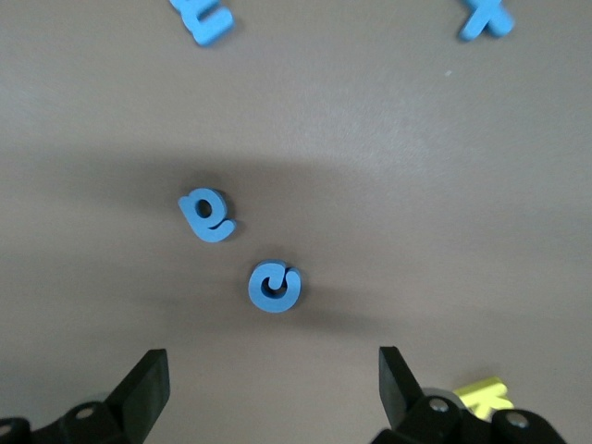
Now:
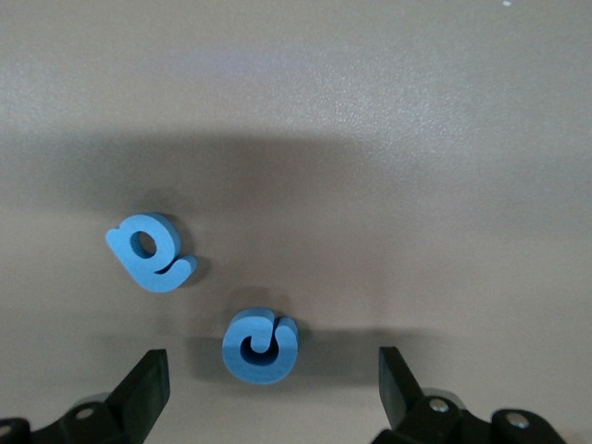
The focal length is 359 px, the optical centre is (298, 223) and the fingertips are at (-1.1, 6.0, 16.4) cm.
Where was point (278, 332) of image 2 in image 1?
[288, 276]
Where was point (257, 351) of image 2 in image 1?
[272, 288]
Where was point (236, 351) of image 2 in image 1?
[258, 287]
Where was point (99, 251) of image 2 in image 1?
[171, 211]
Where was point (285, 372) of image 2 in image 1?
[290, 304]
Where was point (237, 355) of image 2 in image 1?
[258, 290]
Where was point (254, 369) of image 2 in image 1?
[269, 300]
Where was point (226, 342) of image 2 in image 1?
[251, 280]
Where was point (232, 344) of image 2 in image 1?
[256, 282]
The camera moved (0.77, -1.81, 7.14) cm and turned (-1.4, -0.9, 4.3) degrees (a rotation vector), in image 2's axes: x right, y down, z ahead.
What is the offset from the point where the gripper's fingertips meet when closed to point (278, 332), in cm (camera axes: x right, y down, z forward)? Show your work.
In image 1: (288, 276)
Lens distortion: small
Corrected for the turn = (288, 276) rotated by (1.4, 0.9, -4.3) degrees = (297, 267)
Parallax in y = 267 - 332 = -65 px
Pixels from centre = 267 - 223 = 44 px
Depth = (focal length × move down - pixels from centre × move ahead) / parallax = (359 × (-1.81) - 44 × 7.14) / (-65) = (-649.79 - 314.16) / (-65) = -963.95 / (-65) = 14.8 cm
Right of the camera = (x - centre x) × depth / focal length = (278 - 298) × 14.8 / 359 = -0.8 cm
Down from the camera = (y - centre y) × depth / focal length = (332 - 223) × 14.8 / 359 = 4.5 cm
Offset = (right, down, depth) - fingertips = (-0.8, 4.5, 14.8) - (-1.1, 6.0, 16.4) = (0.3, -1.5, -1.6) cm
Is that point where the fingertips would close? maybe
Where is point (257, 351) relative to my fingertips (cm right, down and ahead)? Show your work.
In image 1: (272, 288)
Lens distortion: small
Corrected for the turn = (272, 288) rotated by (1.4, 0.9, -4.3) degrees = (282, 280)
Parallax in y = 280 - 351 = -71 px
Pixels from centre = 280 - 223 = 57 px
Depth = (focal length × move down - pixels from centre × move ahead) / parallax = (359 × (-1.81) - 57 × 7.14) / (-71) = (-649.79 - 406.98) / (-71) = -1056.77 / (-71) = 14.9 cm
Right of the camera = (x - centre x) × depth / focal length = (257 - 298) × 14.9 / 359 = -1.7 cm
Down from the camera = (y - centre y) × depth / focal length = (351 - 223) × 14.9 / 359 = 5.3 cm
Offset = (right, down, depth) - fingertips = (-1.7, 5.3, 14.9) - (-1.1, 6.0, 16.4) = (-0.6, -0.7, -1.5) cm
Is that point where the fingertips would close? yes
